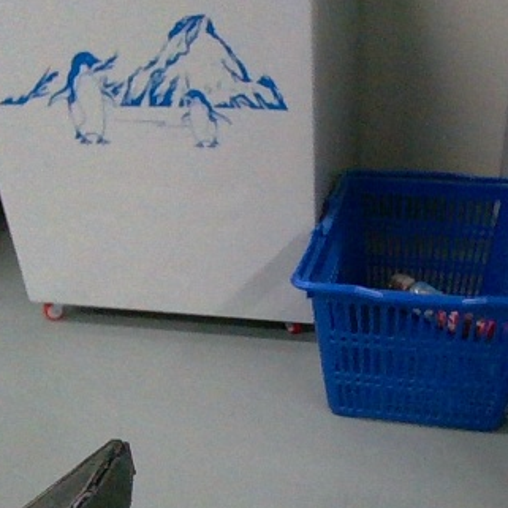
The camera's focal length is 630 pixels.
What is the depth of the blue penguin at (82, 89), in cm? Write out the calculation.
True size ≈ 12.0 cm
Opposite edges: (75, 137), (88, 52)
Size in pixels = √((88 - 75)² + (137 - 52)²) = 86 px
Depth = focal length · true size / size in pixels = 630 · 12.0 / 86 = 87.9 cm
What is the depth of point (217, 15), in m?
0.79
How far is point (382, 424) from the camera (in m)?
0.90
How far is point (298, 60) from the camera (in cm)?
81.4
